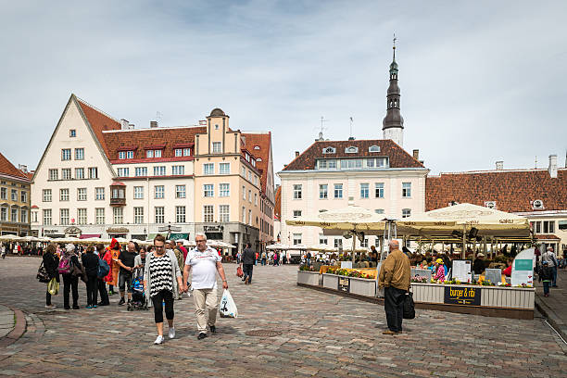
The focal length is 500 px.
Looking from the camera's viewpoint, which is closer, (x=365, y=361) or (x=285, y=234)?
(x=365, y=361)

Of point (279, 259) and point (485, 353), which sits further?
point (279, 259)

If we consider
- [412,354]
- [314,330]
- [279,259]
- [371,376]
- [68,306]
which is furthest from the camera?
[279,259]

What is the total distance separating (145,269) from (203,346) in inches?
67.3

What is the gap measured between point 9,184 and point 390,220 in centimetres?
6140

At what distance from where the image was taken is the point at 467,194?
2233 inches

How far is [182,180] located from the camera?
5669cm

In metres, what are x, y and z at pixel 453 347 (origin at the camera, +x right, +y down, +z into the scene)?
(2.87, 2.68, 8.41)

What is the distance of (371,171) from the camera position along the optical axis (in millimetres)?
52656

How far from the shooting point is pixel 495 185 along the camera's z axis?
187ft

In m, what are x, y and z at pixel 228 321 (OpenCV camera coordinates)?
(-1.19, 2.88, 10.81)

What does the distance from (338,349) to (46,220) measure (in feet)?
193

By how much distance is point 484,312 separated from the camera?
12430 mm

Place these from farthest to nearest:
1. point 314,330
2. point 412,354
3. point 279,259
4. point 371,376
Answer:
point 279,259 → point 314,330 → point 412,354 → point 371,376

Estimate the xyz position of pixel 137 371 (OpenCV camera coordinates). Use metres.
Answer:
(-1.91, 2.40, 6.55)

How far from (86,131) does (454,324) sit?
56606mm

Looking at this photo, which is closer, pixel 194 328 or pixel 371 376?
pixel 371 376

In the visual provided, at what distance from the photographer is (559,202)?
180 feet

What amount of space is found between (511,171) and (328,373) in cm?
5765

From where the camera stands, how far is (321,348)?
8.12 metres

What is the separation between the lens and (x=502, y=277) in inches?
521

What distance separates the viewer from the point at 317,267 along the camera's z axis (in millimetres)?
19594

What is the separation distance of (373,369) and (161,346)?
351 centimetres
